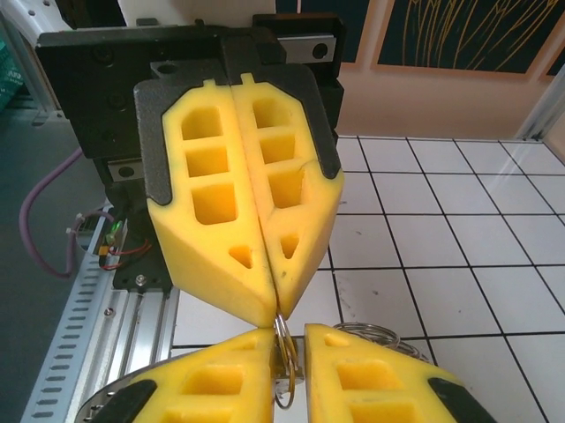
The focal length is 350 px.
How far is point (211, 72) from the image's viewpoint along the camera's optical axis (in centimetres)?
10.2

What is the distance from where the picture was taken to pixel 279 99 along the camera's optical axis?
9.9cm

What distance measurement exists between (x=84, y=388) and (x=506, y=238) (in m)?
0.596

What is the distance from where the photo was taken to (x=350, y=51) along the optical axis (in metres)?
0.637

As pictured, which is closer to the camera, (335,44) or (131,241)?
(335,44)

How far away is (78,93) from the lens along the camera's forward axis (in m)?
0.108

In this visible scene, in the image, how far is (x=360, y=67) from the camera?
0.660 m

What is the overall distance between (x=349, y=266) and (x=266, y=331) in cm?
40.7

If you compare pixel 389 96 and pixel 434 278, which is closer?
pixel 434 278

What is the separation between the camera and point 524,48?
0.653 meters

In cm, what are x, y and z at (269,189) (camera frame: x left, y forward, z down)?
(0.3, 8.9, -0.7)

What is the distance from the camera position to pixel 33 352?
0.371 metres

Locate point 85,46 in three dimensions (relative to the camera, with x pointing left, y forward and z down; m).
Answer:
(0.057, 0.099, -0.049)

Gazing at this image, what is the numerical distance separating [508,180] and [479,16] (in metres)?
0.294

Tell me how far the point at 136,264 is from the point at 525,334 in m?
0.496

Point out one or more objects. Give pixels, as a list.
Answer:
- keyring (284,353)

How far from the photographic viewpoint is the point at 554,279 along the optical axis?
489mm

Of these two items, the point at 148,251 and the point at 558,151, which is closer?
the point at 148,251
